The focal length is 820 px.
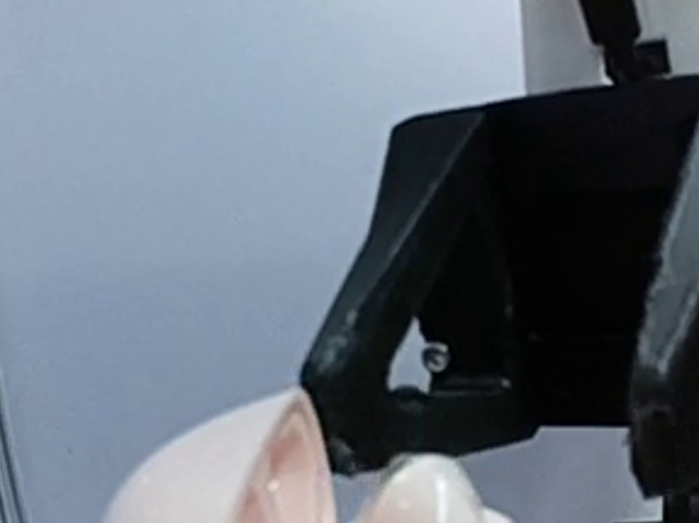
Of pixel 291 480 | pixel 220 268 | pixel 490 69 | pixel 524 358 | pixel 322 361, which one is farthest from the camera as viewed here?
pixel 220 268

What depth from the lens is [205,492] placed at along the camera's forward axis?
0.072m

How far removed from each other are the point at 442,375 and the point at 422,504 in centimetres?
8.4

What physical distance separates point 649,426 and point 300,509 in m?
0.037

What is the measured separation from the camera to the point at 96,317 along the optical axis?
0.883 metres

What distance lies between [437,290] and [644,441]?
7.9cm

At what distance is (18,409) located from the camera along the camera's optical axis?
0.918 metres

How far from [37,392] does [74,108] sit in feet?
1.081

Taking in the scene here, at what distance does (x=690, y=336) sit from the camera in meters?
0.083

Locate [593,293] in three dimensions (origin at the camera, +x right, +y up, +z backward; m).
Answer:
(0.049, -0.006, -0.159)

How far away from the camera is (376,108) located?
2.607ft

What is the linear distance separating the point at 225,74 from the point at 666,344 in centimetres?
79.1

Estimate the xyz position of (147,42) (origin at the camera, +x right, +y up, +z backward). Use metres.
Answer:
(-0.220, 0.235, -0.847)

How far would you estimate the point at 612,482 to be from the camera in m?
0.766

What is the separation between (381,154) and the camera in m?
0.796

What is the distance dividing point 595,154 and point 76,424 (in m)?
0.859

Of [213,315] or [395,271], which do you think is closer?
[395,271]

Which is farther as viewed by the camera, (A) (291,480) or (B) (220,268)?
(B) (220,268)

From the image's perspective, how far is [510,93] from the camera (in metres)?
0.762

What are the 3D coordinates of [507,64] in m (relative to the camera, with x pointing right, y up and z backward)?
(0.150, 0.190, -0.761)

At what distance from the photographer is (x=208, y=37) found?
2.726 ft

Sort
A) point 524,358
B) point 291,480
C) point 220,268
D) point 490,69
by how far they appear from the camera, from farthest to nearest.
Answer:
1. point 220,268
2. point 490,69
3. point 524,358
4. point 291,480
